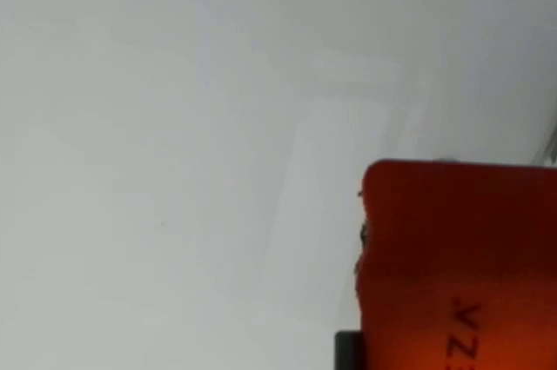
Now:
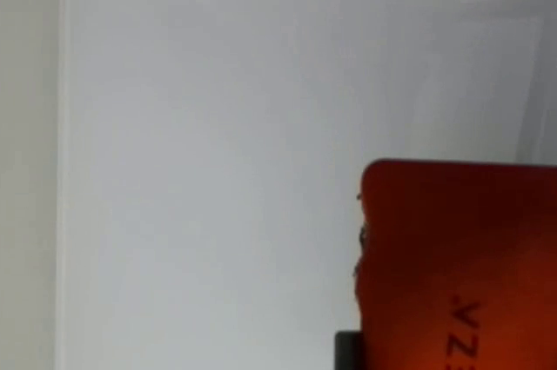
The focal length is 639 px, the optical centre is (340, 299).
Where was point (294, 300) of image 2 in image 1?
[109, 283]
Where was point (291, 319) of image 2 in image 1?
[104, 299]
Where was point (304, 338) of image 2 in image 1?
[115, 317]
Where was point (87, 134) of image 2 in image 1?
out of view
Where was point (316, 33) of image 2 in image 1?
[148, 59]
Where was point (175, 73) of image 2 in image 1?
[21, 75]
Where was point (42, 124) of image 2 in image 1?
out of view
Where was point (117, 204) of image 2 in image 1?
out of view
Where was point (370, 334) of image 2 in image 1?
on the gripper
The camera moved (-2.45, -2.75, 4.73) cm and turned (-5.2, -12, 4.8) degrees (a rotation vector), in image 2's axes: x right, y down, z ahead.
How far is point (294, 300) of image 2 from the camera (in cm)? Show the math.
Same point in image 1: (109, 283)
Lens distortion: small
With the camera's turn undone = (109, 283) rotated by (5.2, 12, -4.8) degrees = (248, 240)
Parallax in y = 240 - 300 = -60 px
Pixels from centre = 240 - 299 = -59 px
Depth = (focal length * move down - pixels from centre * move ahead) / parallax = (639 * (-2.75) - (-59) * 4.73) / (-60) = (-1757.25 - (-279.07)) / (-60) = -1478.18 / (-60) = 24.6 cm
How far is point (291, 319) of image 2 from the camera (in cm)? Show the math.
Same point in image 1: (104, 299)
Lens distortion: small
With the camera's turn undone = (104, 299) rotated by (5.2, 12, -4.8) degrees = (245, 256)
Parallax in y = 256 - 319 = -63 px
Pixels from centre = 256 - 299 = -43 px
Depth = (focal length * move down - pixels from centre * move ahead) / parallax = (639 * (-2.75) - (-43) * 4.73) / (-63) = (-1757.25 - (-203.39)) / (-63) = -1553.86 / (-63) = 24.7 cm
